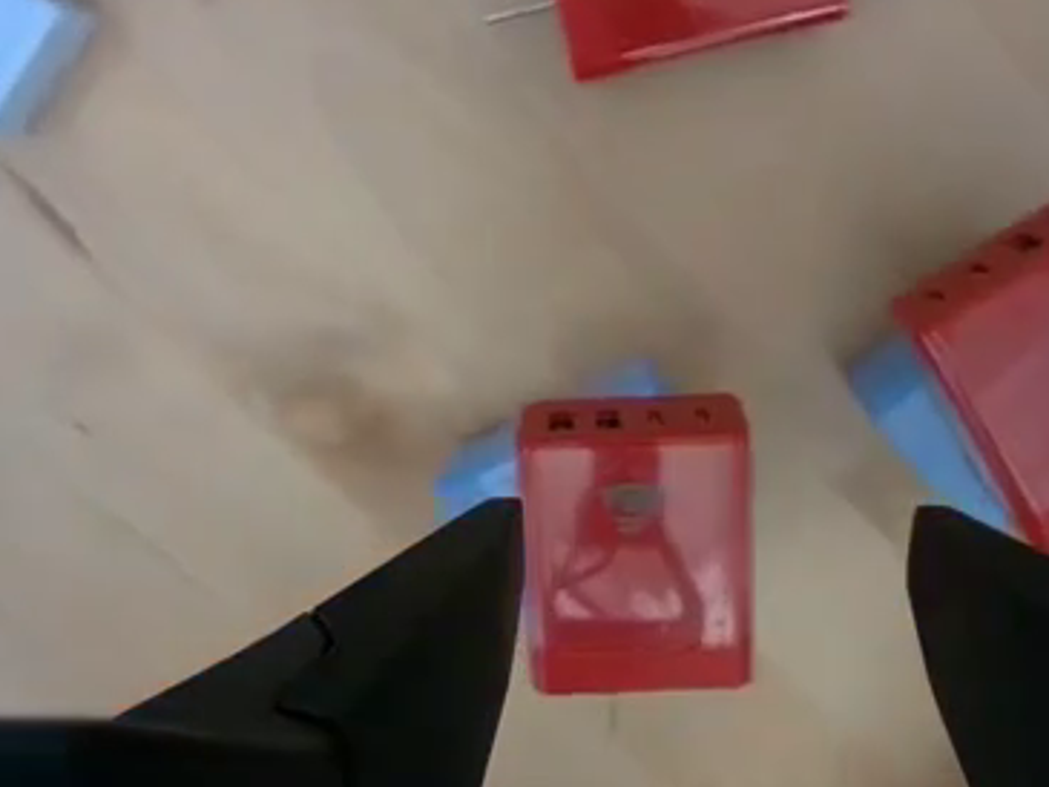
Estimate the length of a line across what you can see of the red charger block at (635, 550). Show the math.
Actual size ≈ 5.9 cm
Endpoints: (631, 399), (640, 692)
Size in the image = √((640 - 631)² + (692 - 399)²) = 293 px
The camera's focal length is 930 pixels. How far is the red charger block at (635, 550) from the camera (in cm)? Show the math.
Distance from the camera = focal length × actual size / size in the image = 930 × 5.9 / 293 = 18.7 cm
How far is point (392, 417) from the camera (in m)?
0.231
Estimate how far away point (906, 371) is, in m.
0.205
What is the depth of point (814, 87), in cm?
20.9
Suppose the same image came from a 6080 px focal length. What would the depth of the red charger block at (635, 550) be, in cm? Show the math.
Distance from the camera = focal length × actual size / size in the image = 6080 × 5.9 / 293 = 122.4 cm
